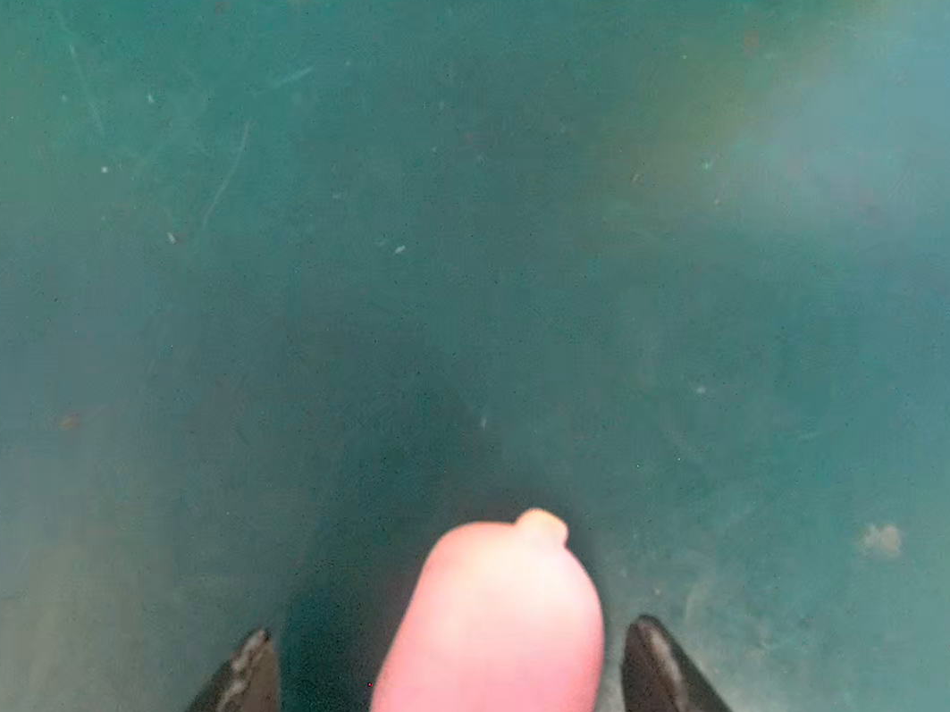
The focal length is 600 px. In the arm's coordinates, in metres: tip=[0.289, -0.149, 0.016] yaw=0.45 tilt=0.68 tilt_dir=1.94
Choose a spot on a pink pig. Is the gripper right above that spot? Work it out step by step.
Pink pig: pixel (488, 652)
Where the gripper would land: (440, 654)
Error right in the image ~ 0.006 m
Error up in the image ~ 0.003 m
Image right, in the arm's axes = (cos(yaw), sin(yaw)) = (cos(0.45), sin(0.45)) = (0.900, 0.435)
Image up, in the arm's axes = (-sin(yaw), cos(yaw)) = (-0.435, 0.900)
Move = error right * image right + error up * image up = 0.006 * (0.900, 0.435) + 0.003 * (-0.435, 0.900) = (0.004, 0.005) m
New position = tip + move = (0.289, -0.149) + (0.004, 0.005) = (0.293, -0.144) m
Distance to move = sqrt(0.004**2 + 0.005**2) = 0.006 m
Lined up (within 0.02 m)? 0.006 < 0.02, so yes
